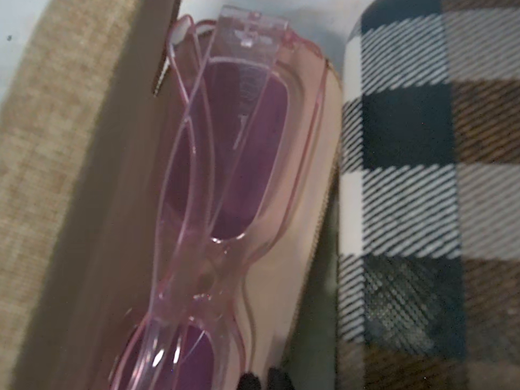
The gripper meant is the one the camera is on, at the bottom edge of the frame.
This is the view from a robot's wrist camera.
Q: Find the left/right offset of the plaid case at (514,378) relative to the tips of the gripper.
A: 4.3 centimetres to the right
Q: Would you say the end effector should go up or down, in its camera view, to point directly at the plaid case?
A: Up
